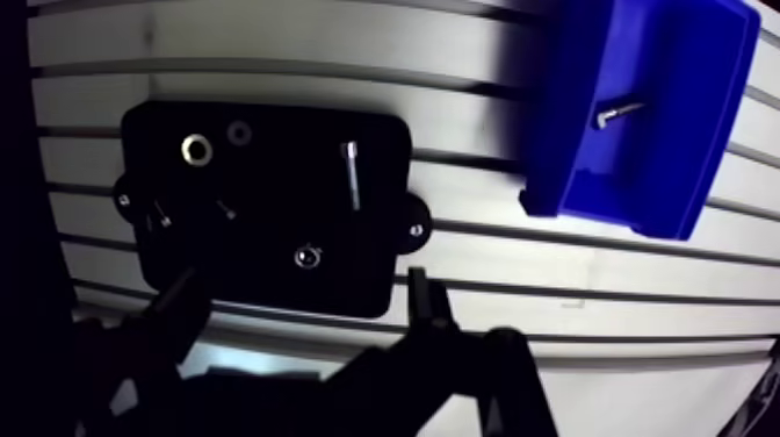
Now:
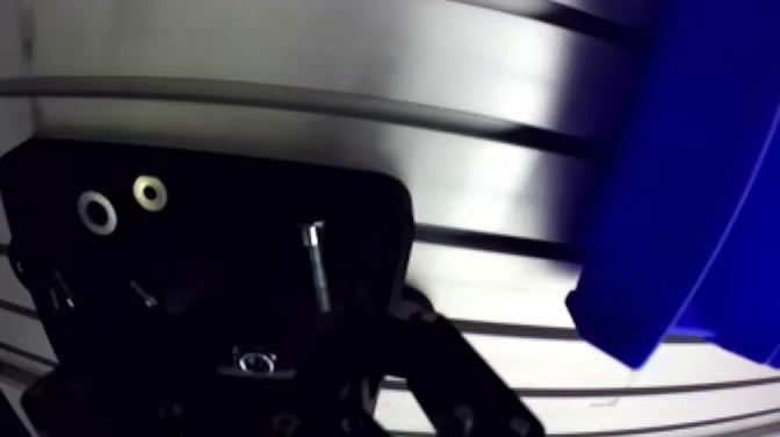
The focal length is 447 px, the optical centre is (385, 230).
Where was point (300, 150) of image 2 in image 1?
[339, 102]
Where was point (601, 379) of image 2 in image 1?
[566, 280]
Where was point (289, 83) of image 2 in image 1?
[333, 60]
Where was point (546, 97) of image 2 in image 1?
[491, 62]
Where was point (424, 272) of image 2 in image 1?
[421, 184]
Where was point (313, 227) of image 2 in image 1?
[350, 144]
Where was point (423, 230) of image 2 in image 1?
[418, 153]
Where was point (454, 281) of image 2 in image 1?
[442, 190]
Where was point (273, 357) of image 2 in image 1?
[319, 250]
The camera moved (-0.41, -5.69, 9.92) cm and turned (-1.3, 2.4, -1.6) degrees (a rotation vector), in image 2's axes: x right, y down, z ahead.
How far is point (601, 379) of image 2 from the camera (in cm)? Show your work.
In image 1: (566, 280)
Lens distortion: too large to triangulate
Depth: about 24.2 cm
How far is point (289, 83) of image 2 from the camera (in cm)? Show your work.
In image 1: (333, 60)
Lens distortion: too large to triangulate
Depth: about 15.6 cm
